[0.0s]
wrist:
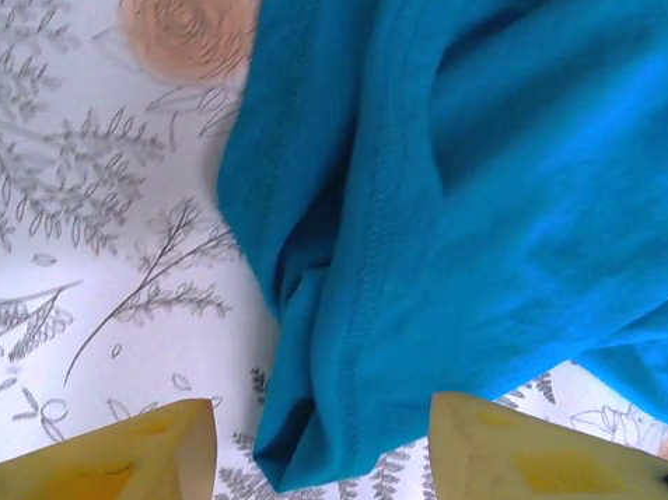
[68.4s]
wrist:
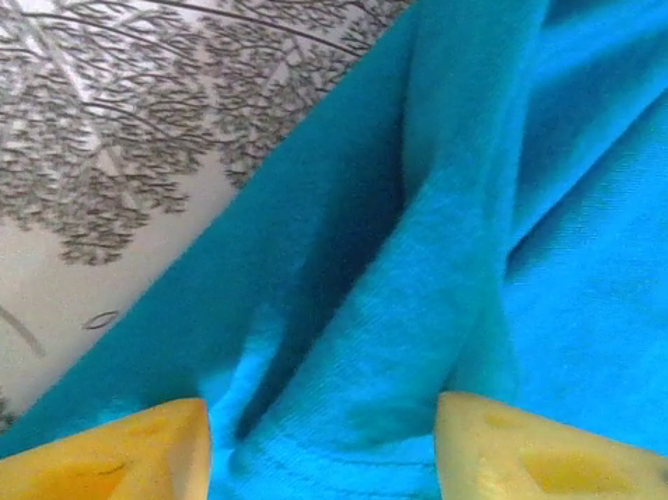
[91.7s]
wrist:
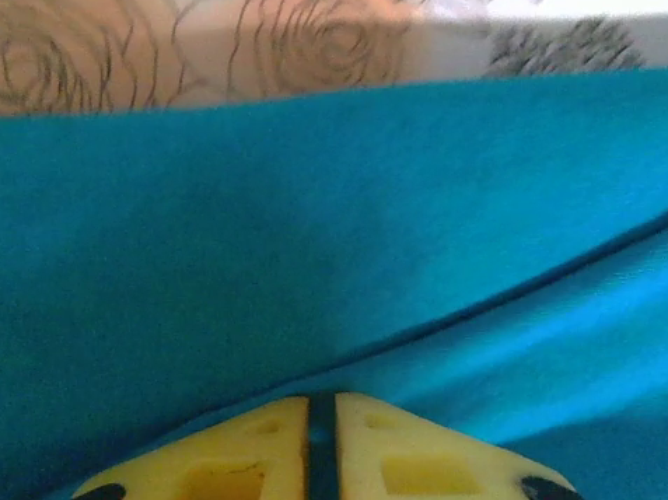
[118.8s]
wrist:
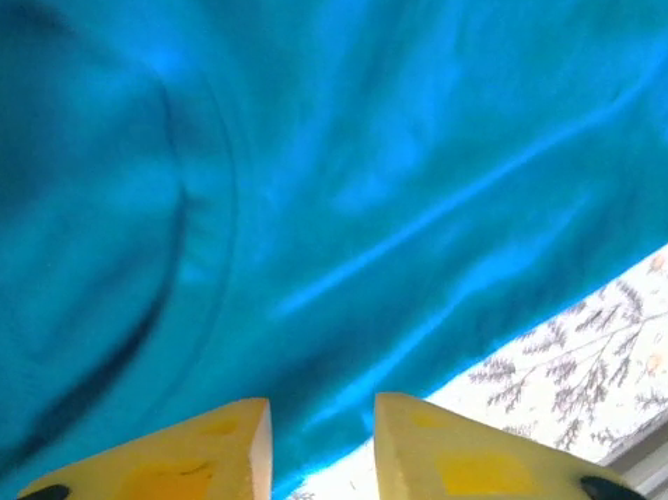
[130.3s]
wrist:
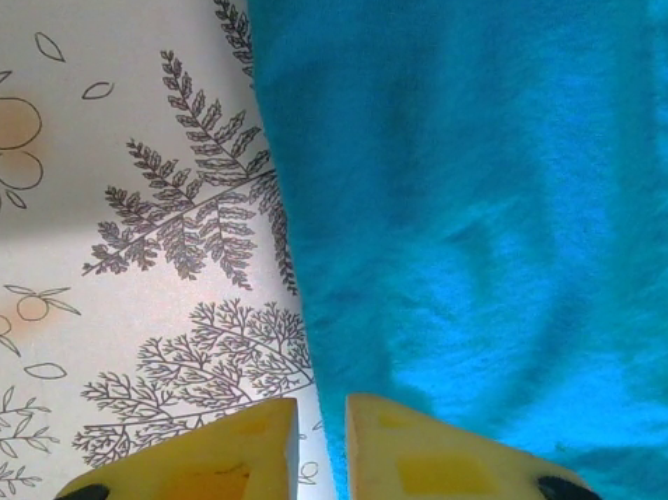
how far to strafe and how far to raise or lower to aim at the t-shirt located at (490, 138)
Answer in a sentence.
I'd say 4 cm right and 3 cm up.
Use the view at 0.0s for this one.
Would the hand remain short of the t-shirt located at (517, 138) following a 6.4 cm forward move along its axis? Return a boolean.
True
